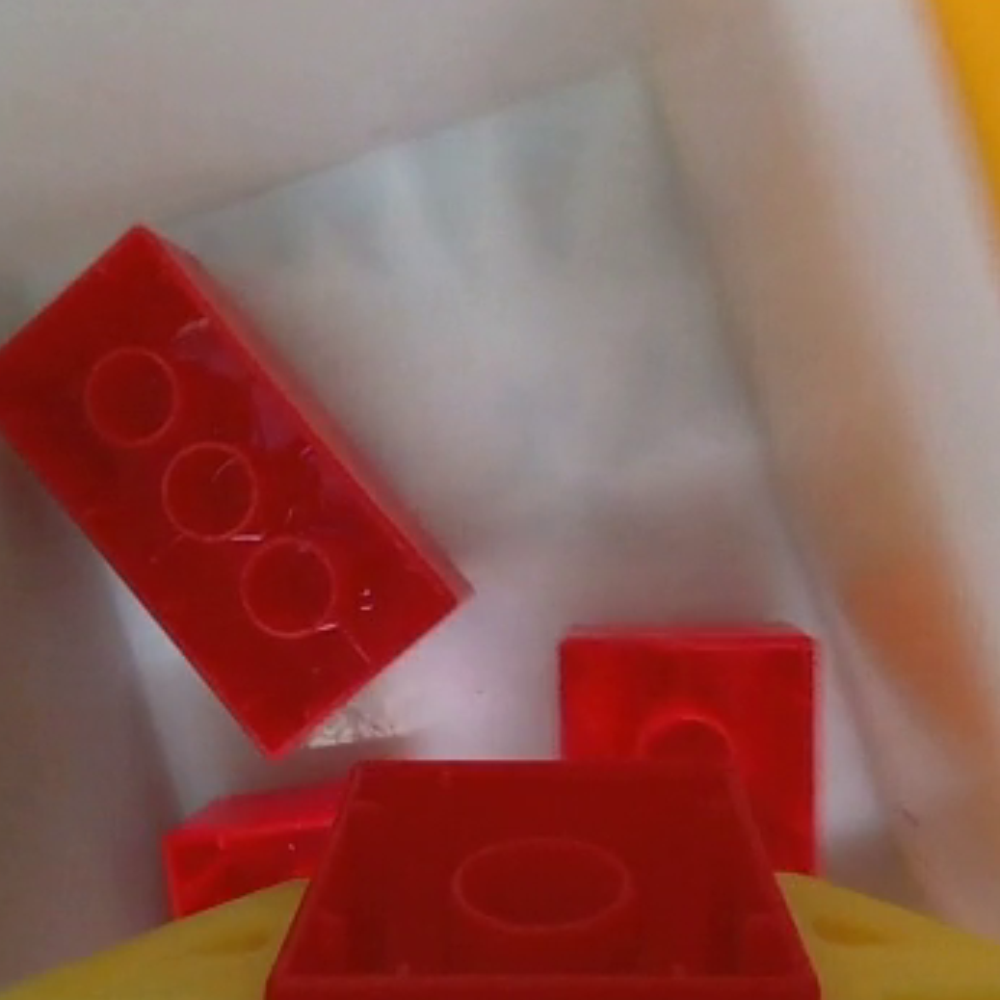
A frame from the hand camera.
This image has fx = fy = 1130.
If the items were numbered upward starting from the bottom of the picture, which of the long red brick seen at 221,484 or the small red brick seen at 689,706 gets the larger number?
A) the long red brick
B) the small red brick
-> A
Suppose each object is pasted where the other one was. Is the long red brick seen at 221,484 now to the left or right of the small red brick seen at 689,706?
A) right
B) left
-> A
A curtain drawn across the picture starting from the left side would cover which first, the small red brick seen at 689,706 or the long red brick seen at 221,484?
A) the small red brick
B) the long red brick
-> B
